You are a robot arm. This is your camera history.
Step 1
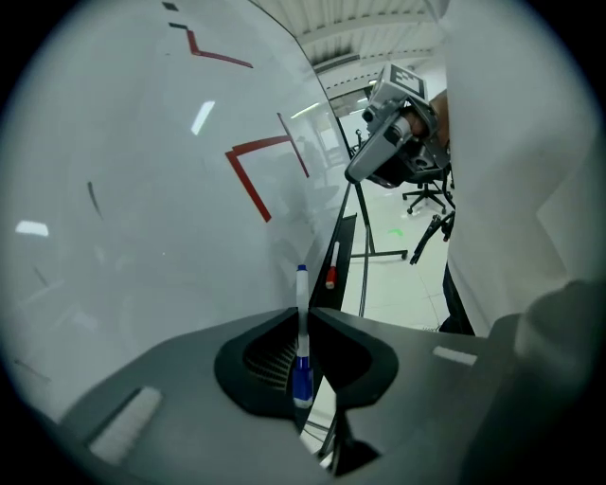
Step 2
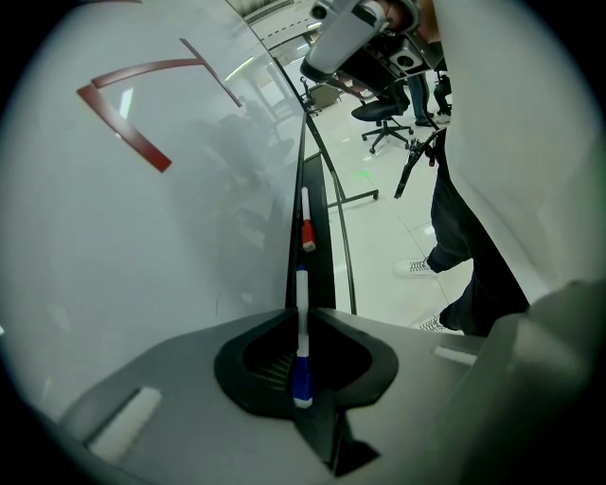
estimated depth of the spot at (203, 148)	8.2 centimeters
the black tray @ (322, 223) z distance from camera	17.5 centimeters
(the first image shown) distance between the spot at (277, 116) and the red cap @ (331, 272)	27.7 centimeters
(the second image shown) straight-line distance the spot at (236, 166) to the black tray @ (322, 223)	11.4 centimeters
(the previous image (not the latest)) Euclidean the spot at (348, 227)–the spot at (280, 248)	22.5 centimeters
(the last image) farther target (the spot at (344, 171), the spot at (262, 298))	the spot at (344, 171)
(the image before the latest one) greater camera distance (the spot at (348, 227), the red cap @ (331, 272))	the spot at (348, 227)
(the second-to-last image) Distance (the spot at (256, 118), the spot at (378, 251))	154.9 centimeters
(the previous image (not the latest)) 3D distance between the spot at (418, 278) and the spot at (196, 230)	139.7 centimeters
